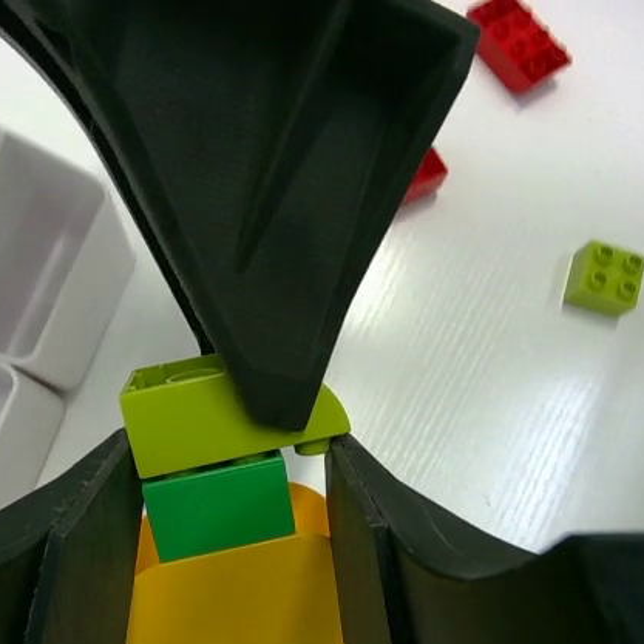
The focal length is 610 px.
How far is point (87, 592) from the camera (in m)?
0.098
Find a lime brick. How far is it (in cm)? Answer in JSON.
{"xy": [606, 271], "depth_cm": 32.6}
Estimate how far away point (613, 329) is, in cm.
33.8
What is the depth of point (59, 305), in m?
0.269
